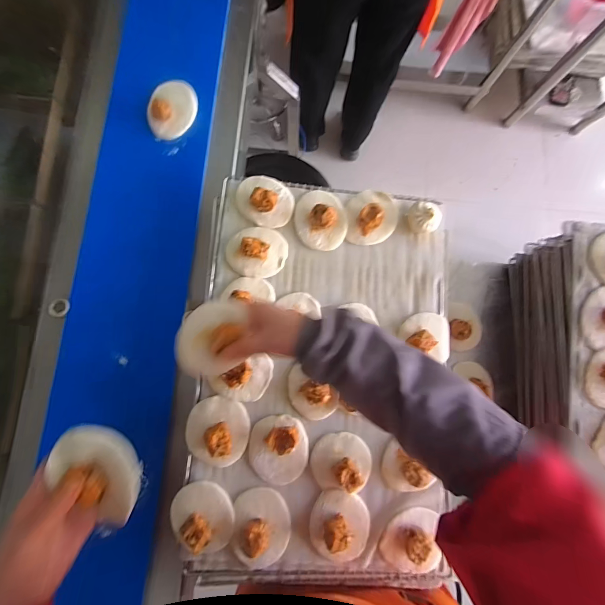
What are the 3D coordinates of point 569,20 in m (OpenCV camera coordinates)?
(1.133, -1.198, 1.376)

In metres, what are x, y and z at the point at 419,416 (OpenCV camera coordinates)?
(0.116, 0.113, 0.322)

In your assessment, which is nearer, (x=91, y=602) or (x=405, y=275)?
(x=405, y=275)

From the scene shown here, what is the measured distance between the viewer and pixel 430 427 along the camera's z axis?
1.057 feet

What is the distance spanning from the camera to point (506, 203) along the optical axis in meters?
1.615

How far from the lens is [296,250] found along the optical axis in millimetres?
555

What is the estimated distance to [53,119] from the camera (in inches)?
39.84

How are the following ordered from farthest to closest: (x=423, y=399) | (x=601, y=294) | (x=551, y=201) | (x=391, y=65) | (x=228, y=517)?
(x=551, y=201), (x=391, y=65), (x=601, y=294), (x=228, y=517), (x=423, y=399)

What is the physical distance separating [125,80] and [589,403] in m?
0.993

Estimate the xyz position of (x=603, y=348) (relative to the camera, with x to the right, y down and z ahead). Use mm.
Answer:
(493, 75, 532)

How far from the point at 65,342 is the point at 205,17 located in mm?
678

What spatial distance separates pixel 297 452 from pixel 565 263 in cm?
56.7

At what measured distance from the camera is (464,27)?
3.693ft

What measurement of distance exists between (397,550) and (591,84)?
232.4 centimetres

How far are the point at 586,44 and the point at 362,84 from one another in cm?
91.6

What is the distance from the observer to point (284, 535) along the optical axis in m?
0.477

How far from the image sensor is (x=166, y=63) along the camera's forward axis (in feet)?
2.097

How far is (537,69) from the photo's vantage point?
147.3 cm

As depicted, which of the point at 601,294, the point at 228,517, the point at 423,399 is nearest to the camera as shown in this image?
the point at 423,399

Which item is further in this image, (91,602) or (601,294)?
(91,602)

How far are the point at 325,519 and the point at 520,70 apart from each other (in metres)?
2.040

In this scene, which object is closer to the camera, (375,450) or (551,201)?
(375,450)

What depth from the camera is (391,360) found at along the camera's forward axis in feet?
1.075
